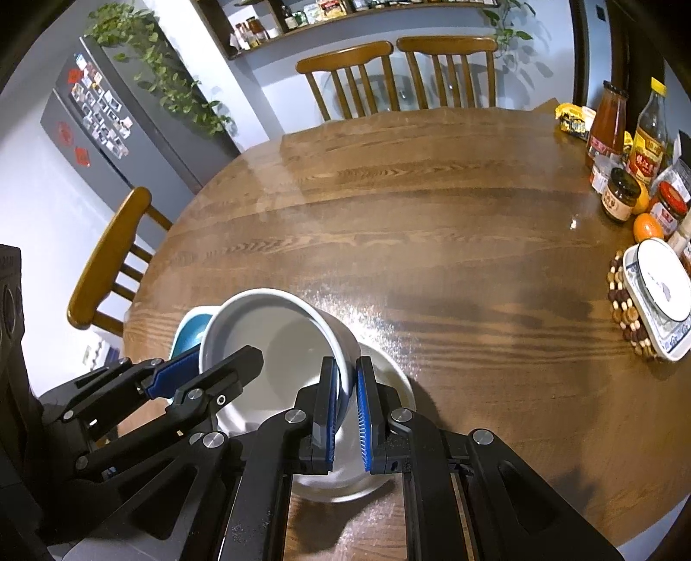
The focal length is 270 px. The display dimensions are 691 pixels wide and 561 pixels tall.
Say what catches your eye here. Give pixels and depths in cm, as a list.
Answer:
- bowl [277, 341]: 14.5 cm

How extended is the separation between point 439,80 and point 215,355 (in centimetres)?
129.3

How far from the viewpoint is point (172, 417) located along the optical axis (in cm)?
8.0

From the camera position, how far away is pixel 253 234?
1.389 ft

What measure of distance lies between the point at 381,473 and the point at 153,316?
51.0 cm

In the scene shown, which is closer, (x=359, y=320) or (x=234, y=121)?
(x=359, y=320)

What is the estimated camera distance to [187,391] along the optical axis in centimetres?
9.6

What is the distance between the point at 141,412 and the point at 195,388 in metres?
0.374

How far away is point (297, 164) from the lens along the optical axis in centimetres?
50.7

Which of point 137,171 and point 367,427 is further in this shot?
point 137,171

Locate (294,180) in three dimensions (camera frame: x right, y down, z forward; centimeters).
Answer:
(-9.3, -22.0, 47.5)

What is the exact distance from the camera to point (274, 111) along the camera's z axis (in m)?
1.253

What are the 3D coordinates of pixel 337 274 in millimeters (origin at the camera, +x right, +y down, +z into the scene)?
(-6, -25, 327)

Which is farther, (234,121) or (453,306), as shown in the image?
(234,121)

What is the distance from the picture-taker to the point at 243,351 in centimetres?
12.7

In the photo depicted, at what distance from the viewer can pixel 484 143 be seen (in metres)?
0.381

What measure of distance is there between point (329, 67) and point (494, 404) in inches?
50.77

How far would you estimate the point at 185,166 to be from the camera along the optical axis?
104.9cm
